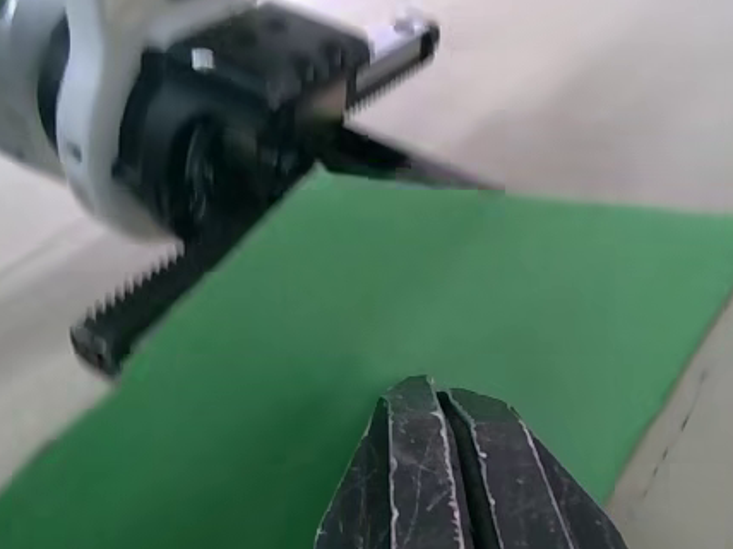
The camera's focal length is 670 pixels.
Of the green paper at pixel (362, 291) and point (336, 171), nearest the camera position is the green paper at pixel (362, 291).
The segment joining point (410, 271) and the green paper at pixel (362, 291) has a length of 1 cm.
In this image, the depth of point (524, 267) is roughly 12 cm.
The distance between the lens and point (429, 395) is 8 cm.
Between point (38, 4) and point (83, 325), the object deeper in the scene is point (38, 4).
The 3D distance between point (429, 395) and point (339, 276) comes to 5 cm.
